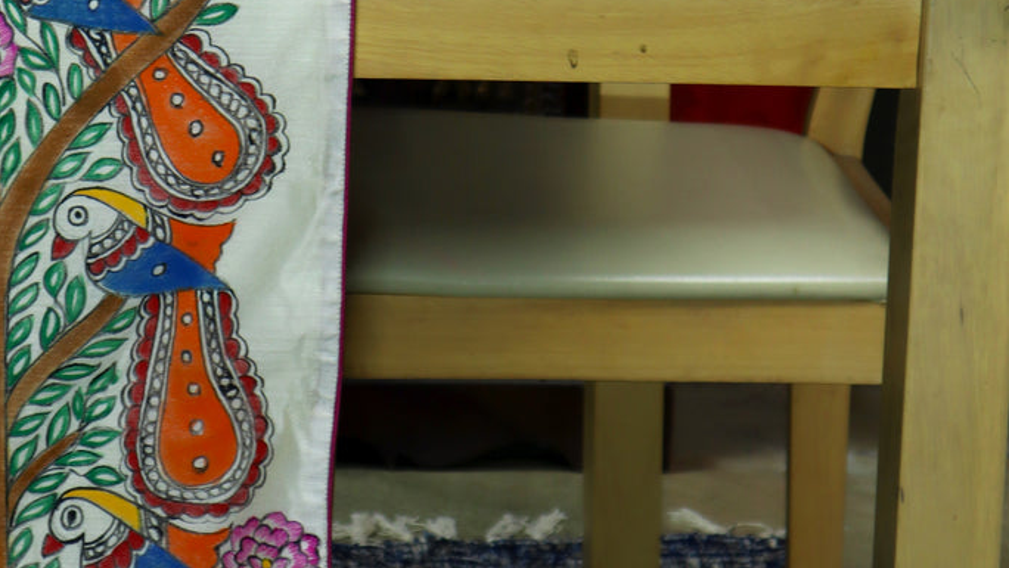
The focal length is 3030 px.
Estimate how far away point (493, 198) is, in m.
1.706
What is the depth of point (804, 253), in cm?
163.0
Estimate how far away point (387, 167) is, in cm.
175.1
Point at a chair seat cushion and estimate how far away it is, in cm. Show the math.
Location: (599, 208)
Edge pixels: (351, 195), (887, 235)
Apparent span = √((887 - 351)² + (235 - 195)²) = 537 px
Actual span ≈ 29.9 cm
Distance from the camera = focal length · actual span / apparent span = 3030 · 29.9 / 537 = 168.7 cm
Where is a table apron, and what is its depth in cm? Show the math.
Location: (638, 31)
Edge pixels: (354, 27), (916, 36)
Apparent span = √((916 - 354)² + (36 - 27)²) = 562 px
Actual span ≈ 26.7 cm
Distance from the camera = focal length · actual span / apparent span = 3030 · 26.7 / 562 = 144.0 cm
